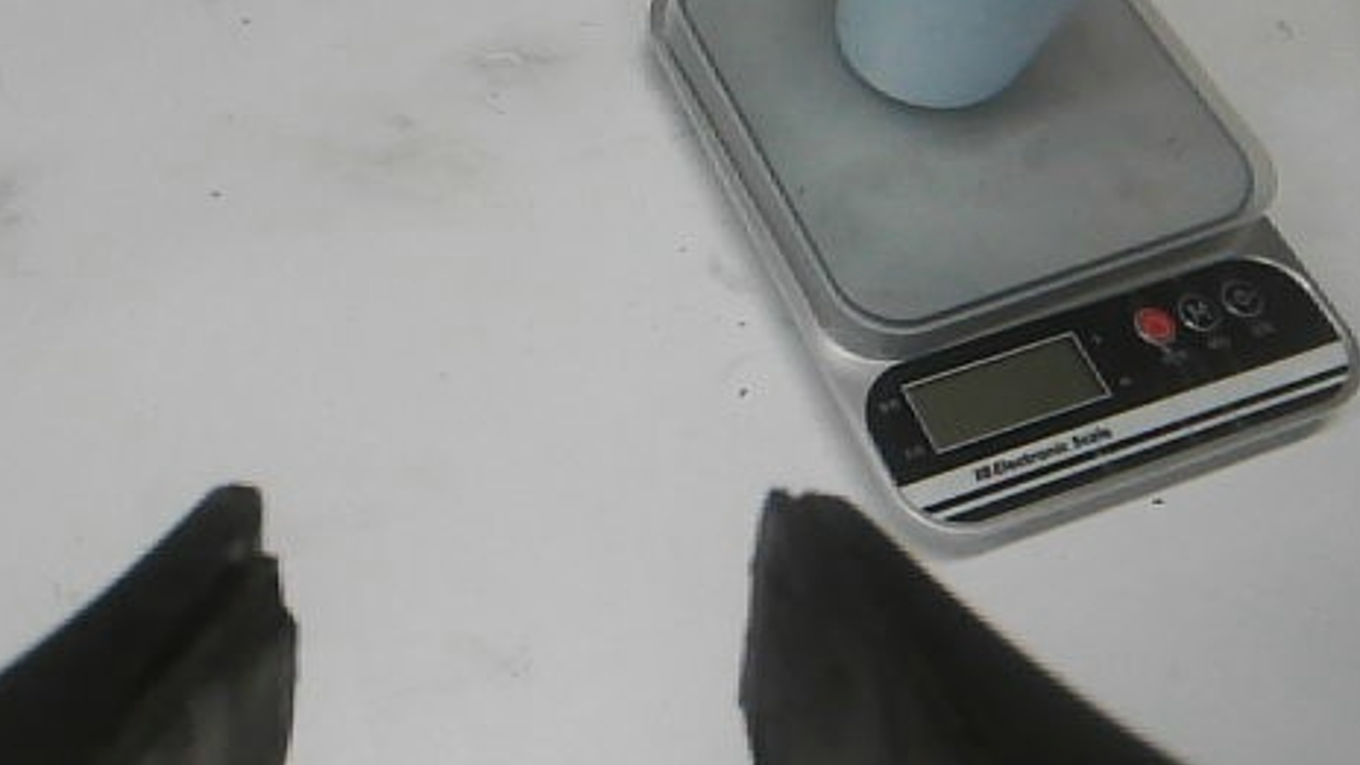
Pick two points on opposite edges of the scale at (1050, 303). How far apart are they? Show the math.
Real size ≈ 14.7 cm
Edges: (785, 303), (1208, 86)
Apparent size = √((1208 - 785)² + (303 - 86)²) = 475 px
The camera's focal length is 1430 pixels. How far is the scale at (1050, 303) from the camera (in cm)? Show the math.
Distance = focal length · real size / apparent size = 1430 · 14.7 / 475 = 44.3 cm
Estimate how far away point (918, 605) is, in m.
0.10
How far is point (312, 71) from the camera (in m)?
0.47
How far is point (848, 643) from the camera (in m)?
0.10
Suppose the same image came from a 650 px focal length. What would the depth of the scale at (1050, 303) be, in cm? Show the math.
Distance = focal length · real size / apparent size = 650 · 14.7 / 475 = 20.1 cm
